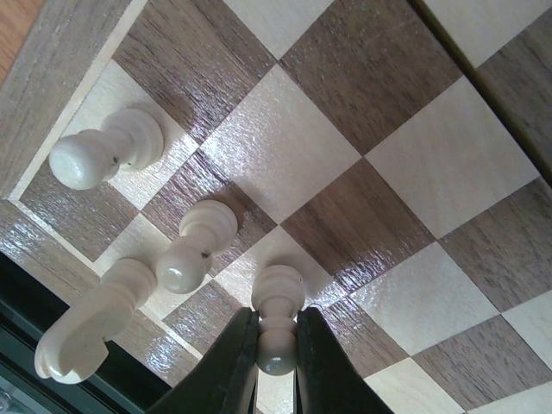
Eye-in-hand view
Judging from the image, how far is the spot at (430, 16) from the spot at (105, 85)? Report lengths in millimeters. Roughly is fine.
approximately 79 mm
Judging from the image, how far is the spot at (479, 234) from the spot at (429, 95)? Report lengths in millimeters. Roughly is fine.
approximately 38 mm
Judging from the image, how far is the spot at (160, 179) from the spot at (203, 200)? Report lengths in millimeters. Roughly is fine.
approximately 14 mm
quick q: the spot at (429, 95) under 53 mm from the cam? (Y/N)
N
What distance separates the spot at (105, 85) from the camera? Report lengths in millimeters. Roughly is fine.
approximately 88 mm
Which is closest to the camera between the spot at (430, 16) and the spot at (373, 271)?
the spot at (430, 16)
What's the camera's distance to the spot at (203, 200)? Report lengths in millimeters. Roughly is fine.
approximately 95 mm
